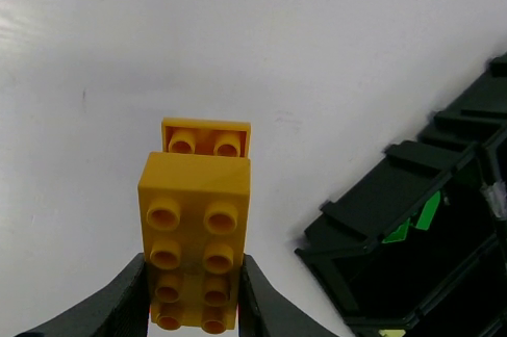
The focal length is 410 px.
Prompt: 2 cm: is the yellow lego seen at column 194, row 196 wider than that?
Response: yep

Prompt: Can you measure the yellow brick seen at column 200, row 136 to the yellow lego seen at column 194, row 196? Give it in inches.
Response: 1.5 in

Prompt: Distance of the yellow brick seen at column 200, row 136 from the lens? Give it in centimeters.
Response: 14.3 cm

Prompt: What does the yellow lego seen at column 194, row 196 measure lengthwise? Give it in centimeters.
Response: 7.3 cm

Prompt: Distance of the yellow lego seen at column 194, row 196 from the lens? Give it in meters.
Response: 0.112 m

